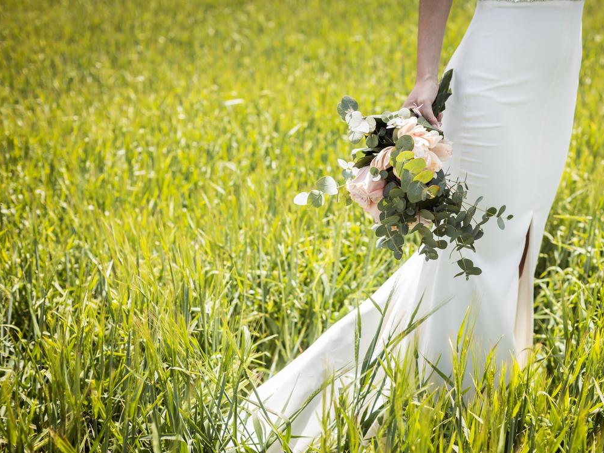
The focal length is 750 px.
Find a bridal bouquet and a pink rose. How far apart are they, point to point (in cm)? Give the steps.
Bridal bouquet: at (407, 182), depth ≈ 171.5 cm
Pink rose: at (427, 143), depth ≈ 176.0 cm
Difference across the image ≈ 10.9 cm
Depth difference = 176.0 - 171.5 = 4.5 cm
Distance = √(difference across the image² + depth difference²) = √(10.9² + 4.5²) = 11.8 cm
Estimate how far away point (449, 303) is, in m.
2.210
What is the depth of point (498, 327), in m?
2.221
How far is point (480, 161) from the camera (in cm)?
210.2
